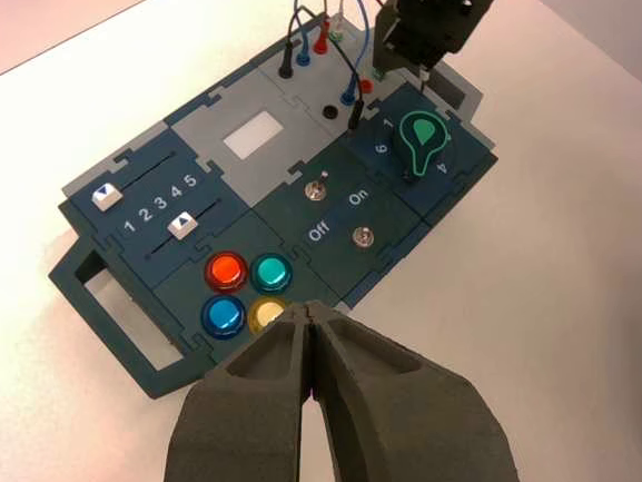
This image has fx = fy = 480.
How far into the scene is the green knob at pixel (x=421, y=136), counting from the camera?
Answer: about 40.9cm
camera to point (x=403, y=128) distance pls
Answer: about 40.9cm
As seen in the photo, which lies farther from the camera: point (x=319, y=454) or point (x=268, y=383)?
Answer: point (x=319, y=454)
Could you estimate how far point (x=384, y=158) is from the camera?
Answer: about 41.9cm
